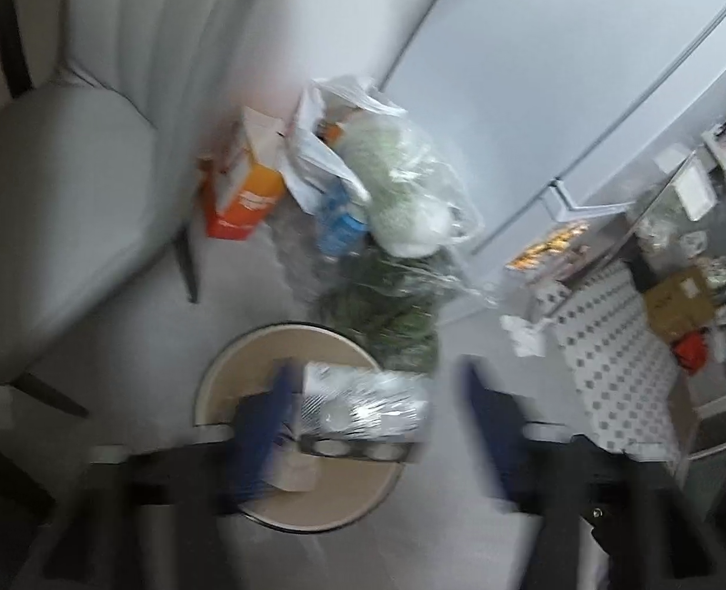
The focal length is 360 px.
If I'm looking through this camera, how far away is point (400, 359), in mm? Point (400, 359) sits about 746 mm away.
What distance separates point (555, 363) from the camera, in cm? The camera is 121.5 cm from point (555, 363).
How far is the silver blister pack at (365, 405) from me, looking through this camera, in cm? About 11.8 cm from the camera.
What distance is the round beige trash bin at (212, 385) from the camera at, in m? It's about 0.350 m away.
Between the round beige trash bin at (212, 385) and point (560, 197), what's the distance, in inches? Estimated: 22.4 in.
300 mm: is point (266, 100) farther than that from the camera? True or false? true
